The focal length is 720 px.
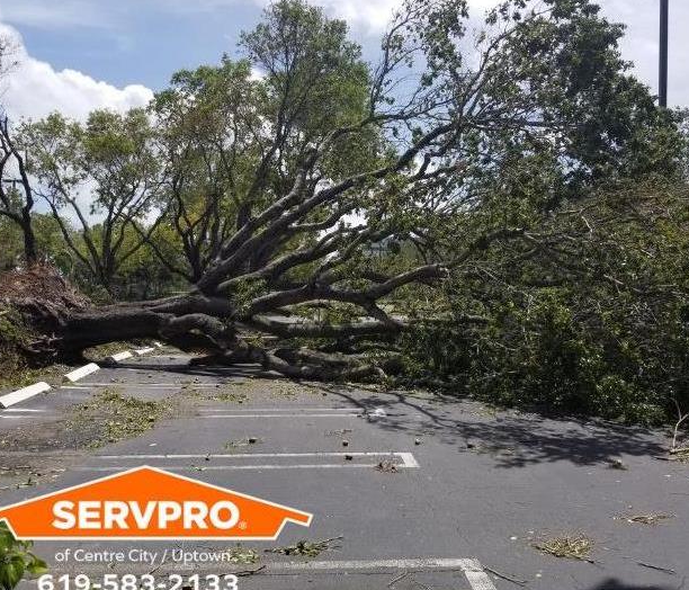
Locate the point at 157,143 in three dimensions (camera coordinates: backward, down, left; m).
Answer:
(-25.33, -5.30, 6.56)

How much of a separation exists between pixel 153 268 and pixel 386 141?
2741 centimetres

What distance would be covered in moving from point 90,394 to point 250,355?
447 cm

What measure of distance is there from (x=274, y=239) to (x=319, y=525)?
544 inches

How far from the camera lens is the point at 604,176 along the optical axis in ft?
52.3

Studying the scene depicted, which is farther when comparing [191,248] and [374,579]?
[191,248]

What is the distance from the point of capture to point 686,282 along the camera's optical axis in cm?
964

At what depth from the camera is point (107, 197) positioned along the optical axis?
90.3 ft

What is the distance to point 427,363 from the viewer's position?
41.1ft

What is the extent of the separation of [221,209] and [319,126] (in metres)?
7.93

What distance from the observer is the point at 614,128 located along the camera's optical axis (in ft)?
65.9

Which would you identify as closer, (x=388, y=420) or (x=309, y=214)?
(x=388, y=420)

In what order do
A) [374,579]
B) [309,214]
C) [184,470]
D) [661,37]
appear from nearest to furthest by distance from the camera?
[374,579] < [184,470] < [661,37] < [309,214]

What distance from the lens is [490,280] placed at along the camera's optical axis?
11.9 metres

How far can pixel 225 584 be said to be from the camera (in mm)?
4067

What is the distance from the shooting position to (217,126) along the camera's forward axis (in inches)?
878

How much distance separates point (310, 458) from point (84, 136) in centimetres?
2244

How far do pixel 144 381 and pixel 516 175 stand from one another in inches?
300

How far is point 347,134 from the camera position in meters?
19.9

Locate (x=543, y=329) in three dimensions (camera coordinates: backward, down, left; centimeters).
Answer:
(-1018, 48, -281)

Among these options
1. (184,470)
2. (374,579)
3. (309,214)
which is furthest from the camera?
(309,214)

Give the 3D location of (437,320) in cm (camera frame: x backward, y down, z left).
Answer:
(-1243, 43, -160)
